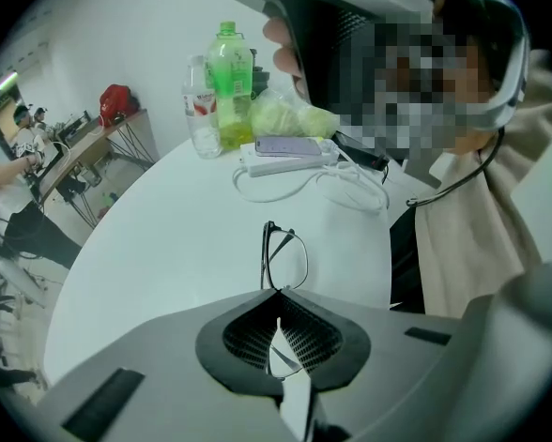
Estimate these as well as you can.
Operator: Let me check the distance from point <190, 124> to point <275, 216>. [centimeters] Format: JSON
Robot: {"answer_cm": 27.0}
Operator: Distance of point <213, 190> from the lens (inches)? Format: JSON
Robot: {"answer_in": 10.5}
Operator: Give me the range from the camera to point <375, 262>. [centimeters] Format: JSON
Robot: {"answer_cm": 22.0}
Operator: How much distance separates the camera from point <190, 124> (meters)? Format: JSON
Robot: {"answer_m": 0.241}
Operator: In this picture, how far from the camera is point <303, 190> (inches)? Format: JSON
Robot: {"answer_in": 11.4}
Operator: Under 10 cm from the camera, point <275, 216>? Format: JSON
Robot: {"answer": false}
